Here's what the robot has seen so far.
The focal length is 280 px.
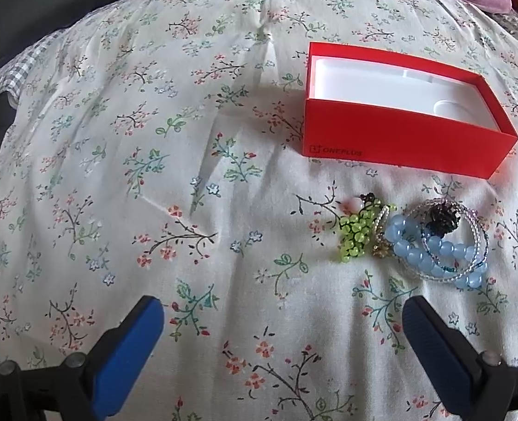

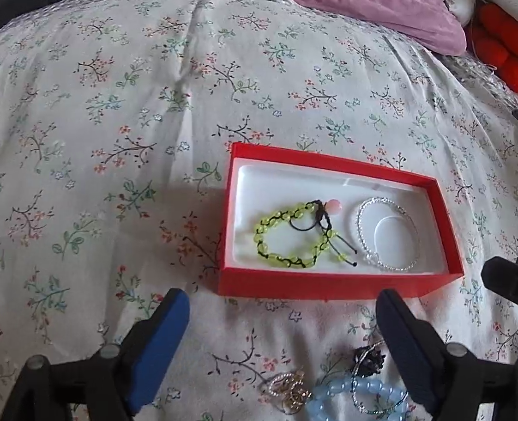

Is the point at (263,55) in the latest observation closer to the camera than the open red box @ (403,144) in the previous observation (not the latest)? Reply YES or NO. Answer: NO
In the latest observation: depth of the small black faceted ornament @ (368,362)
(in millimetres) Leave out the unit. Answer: 169
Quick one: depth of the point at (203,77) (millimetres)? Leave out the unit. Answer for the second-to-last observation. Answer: 280
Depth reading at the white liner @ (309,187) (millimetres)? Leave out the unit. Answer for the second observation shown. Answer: 204
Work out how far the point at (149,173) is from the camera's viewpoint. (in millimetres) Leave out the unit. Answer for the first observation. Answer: 221
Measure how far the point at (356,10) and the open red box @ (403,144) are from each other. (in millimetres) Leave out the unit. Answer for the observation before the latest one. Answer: 271
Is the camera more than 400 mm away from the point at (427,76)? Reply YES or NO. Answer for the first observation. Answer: NO
